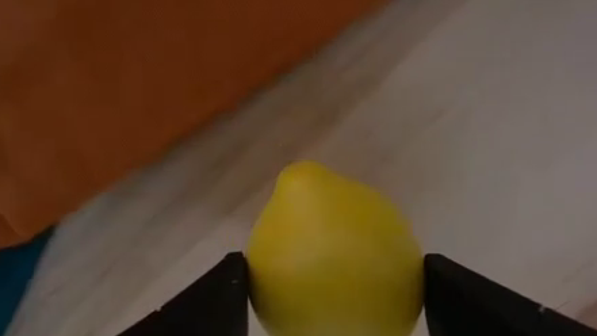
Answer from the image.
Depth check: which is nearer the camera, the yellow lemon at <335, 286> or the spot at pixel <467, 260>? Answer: The yellow lemon at <335, 286>
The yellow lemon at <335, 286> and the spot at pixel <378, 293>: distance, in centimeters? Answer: About 1.0 cm
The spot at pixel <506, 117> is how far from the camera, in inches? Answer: About 4.9 in
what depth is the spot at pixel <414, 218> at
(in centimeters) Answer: About 13.1 cm
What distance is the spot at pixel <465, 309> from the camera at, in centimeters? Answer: About 8.0 cm
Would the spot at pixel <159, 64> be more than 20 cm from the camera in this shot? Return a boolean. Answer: False
